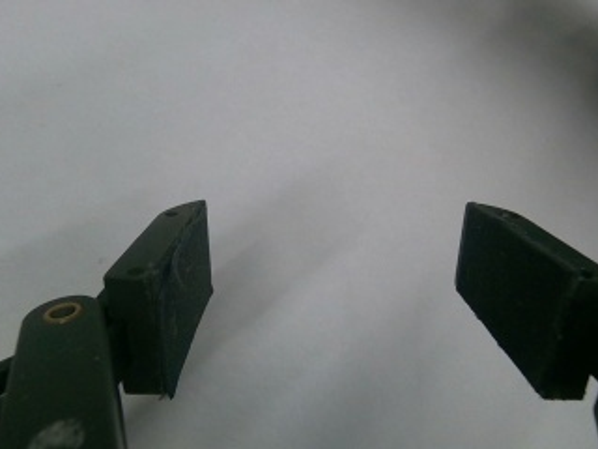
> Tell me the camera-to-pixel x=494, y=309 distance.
Depth: 9.0 centimeters.
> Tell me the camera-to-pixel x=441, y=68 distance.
Depth: 21.0 centimeters.
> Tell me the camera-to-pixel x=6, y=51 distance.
Depth: 14.0 centimeters.
